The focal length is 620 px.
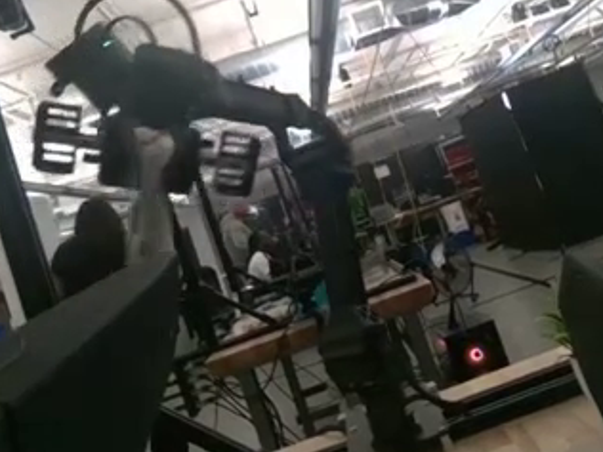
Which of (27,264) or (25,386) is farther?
(27,264)

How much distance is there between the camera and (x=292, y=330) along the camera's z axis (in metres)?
2.012

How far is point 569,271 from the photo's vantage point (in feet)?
0.348

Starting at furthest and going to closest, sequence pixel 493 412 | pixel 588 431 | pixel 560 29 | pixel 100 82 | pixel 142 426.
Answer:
1. pixel 560 29
2. pixel 493 412
3. pixel 588 431
4. pixel 100 82
5. pixel 142 426

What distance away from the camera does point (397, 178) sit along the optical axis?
5390 millimetres

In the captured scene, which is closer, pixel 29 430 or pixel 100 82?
pixel 29 430

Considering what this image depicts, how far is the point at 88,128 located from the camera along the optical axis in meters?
0.508

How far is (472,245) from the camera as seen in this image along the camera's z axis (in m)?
5.352

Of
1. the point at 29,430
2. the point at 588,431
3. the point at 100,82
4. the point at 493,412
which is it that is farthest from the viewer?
the point at 493,412

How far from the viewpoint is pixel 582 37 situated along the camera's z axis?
5.274 m

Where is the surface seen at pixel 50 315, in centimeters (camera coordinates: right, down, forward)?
(-3.1, 1.1, 7.8)

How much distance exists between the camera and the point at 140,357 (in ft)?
0.285

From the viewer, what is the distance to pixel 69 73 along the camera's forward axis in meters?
0.518

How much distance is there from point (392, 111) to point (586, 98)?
5.397 feet

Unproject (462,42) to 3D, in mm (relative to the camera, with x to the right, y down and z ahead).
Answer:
(1451, -1647, 5386)

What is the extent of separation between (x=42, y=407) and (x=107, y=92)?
48.8 centimetres

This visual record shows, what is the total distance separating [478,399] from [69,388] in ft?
2.629

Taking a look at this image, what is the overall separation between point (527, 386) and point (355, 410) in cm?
22.2

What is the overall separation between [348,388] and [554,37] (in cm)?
538.1

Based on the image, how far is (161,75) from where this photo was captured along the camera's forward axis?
1.691 feet

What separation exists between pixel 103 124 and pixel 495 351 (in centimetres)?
263.2

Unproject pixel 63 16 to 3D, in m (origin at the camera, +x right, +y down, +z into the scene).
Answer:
(-1.530, -1.357, 3.935)

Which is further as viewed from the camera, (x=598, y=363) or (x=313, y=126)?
(x=313, y=126)
